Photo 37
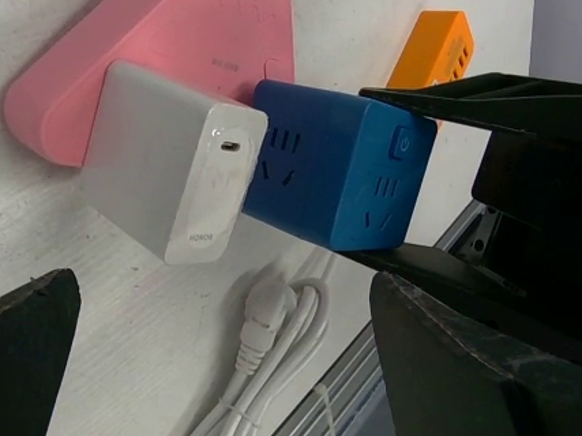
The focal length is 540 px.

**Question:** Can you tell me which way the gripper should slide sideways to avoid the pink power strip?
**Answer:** Right

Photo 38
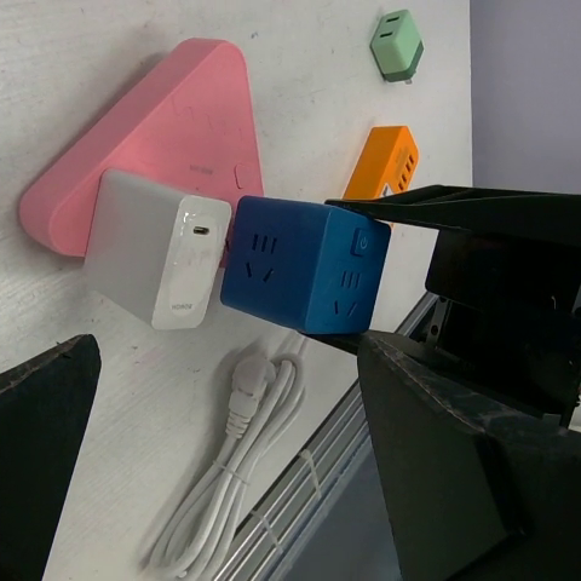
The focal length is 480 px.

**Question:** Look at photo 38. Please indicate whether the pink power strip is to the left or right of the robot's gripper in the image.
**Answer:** Left

